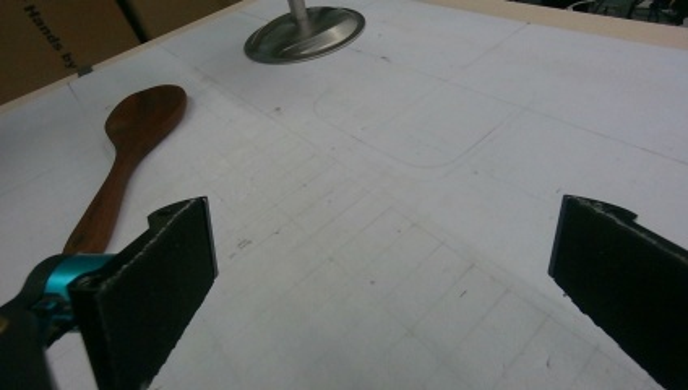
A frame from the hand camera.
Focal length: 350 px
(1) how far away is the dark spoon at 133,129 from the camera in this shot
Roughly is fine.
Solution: 0.31 metres
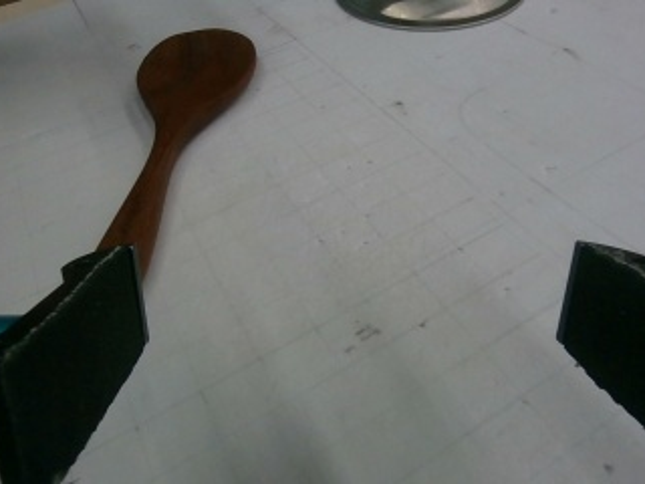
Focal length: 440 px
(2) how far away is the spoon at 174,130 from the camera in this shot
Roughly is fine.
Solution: 0.23 metres
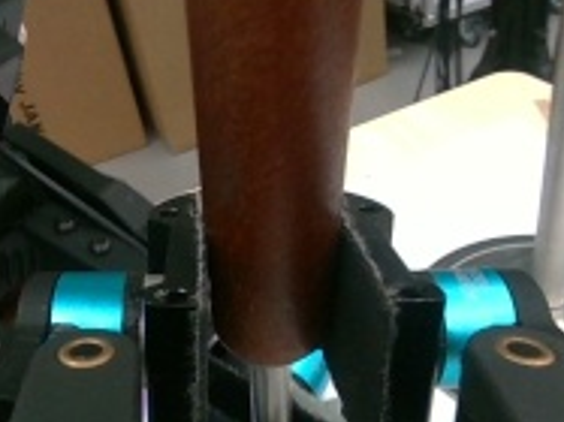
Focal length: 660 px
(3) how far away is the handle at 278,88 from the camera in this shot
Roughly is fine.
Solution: 0.07 metres
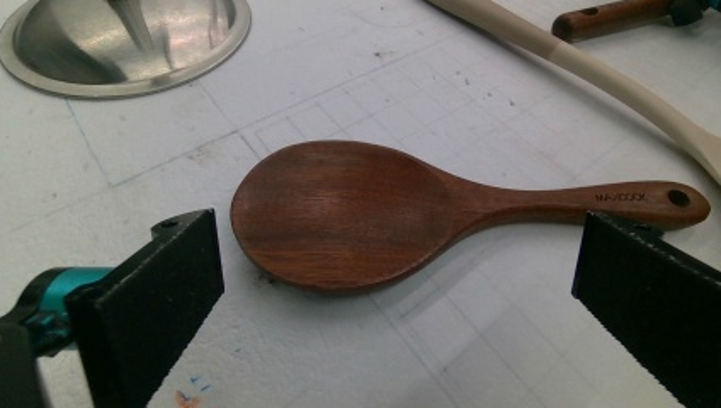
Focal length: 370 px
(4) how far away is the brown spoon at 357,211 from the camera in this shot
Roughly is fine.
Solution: 0.16 metres
